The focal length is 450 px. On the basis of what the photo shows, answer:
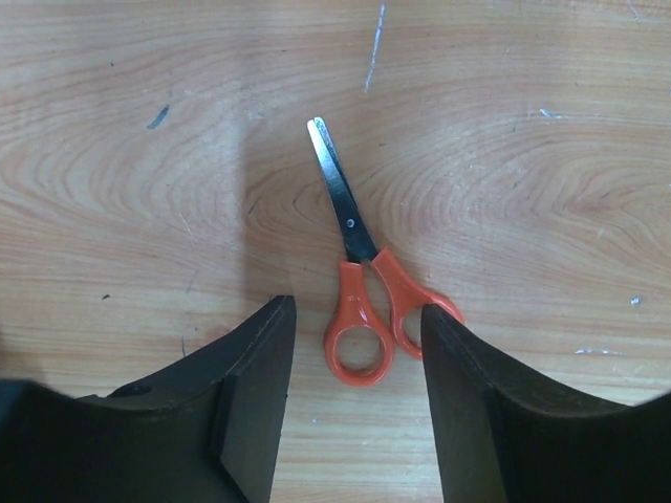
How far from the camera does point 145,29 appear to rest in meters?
0.12

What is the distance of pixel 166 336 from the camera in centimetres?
15.5

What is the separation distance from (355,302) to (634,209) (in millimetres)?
96

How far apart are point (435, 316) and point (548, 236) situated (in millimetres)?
51

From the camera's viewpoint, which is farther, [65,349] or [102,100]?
[65,349]

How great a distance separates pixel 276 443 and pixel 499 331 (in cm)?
8.5

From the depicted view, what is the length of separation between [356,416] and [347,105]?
11.0 centimetres

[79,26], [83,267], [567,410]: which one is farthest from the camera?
[83,267]

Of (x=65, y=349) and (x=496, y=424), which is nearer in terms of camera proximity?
(x=496, y=424)

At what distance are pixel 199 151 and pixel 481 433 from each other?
107 mm

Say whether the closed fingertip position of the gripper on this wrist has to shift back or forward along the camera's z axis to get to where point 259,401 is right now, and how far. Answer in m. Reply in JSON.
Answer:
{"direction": "back", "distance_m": 0.048}

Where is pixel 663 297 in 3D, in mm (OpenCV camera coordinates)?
(116, 16, 153)

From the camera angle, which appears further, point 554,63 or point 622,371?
point 622,371

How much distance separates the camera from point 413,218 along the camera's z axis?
0.14m

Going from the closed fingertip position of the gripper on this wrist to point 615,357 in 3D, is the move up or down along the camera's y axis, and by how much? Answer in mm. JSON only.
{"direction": "down", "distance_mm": 19}

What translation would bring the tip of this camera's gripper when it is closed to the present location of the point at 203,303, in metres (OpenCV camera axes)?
(-0.050, -0.003, 0.003)

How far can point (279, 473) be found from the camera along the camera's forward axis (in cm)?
17.6

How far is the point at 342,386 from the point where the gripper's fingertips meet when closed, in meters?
0.03

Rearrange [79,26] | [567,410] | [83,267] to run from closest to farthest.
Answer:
[567,410]
[79,26]
[83,267]

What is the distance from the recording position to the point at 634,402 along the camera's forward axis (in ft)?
0.55

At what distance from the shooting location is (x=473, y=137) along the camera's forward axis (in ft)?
0.44

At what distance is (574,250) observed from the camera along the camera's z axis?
0.15 meters

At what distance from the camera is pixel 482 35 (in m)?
0.12

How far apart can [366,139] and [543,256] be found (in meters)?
0.07

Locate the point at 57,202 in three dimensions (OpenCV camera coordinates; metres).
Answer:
(-0.084, -0.015, 0.140)

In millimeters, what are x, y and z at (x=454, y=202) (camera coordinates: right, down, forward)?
(38, -15, 141)

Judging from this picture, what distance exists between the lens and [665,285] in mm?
152
